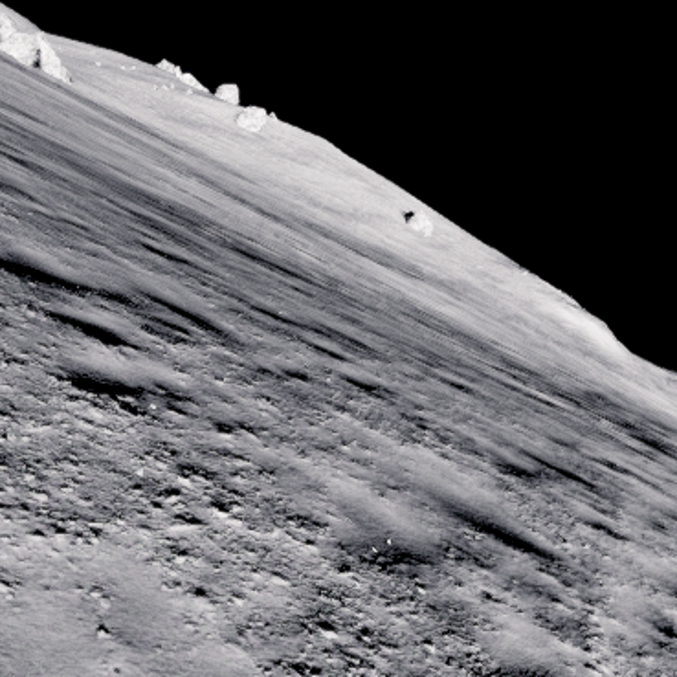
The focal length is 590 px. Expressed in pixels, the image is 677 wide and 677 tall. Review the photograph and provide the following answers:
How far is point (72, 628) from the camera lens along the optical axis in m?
1.88

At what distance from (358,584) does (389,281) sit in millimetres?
28770

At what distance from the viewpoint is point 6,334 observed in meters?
3.89

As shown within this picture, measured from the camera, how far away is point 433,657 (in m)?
2.75

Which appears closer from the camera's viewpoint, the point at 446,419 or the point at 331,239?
the point at 446,419

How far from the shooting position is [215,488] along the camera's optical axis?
3.29 metres

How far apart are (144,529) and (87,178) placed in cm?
1231

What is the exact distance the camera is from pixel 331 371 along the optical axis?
741 centimetres

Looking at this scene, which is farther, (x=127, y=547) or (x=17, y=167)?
(x=17, y=167)

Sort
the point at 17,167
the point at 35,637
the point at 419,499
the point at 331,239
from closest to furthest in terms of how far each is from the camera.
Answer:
the point at 35,637 → the point at 419,499 → the point at 17,167 → the point at 331,239

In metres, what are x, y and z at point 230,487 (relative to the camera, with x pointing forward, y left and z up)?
(3.39, 0.65, -0.90)

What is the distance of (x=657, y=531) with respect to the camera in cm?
789

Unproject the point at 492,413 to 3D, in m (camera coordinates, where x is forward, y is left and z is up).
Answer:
(10.25, -2.66, -1.36)

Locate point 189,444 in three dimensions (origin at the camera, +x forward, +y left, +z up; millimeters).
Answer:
(3657, 955, -691)

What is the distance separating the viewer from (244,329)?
729 cm

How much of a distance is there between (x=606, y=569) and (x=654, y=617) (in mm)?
616

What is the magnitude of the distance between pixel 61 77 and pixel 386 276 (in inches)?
1538

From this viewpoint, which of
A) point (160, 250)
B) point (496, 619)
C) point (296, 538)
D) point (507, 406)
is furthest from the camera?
point (507, 406)

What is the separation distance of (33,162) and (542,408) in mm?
12225

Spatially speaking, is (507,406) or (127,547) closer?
(127,547)

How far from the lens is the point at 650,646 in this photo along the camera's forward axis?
4.15 m

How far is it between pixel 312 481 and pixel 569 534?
3.21m

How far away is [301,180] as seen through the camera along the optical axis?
222 ft
